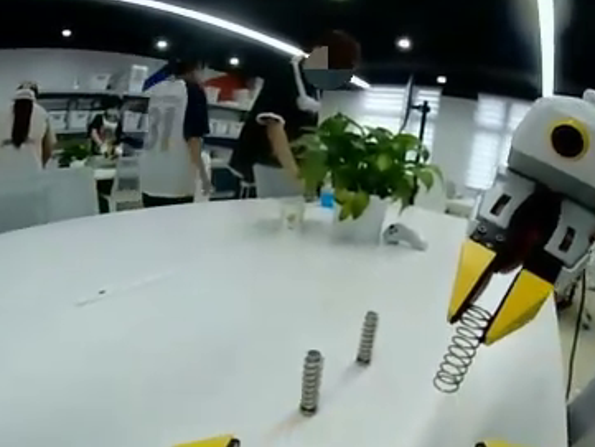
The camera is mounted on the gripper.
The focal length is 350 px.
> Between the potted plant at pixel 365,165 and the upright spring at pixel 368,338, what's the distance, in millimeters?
601
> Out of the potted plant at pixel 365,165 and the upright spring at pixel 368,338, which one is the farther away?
potted plant
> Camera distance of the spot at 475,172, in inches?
178.5
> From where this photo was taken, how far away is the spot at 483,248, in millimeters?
174
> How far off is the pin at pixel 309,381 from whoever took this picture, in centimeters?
25.5
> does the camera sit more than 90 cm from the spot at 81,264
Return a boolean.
false
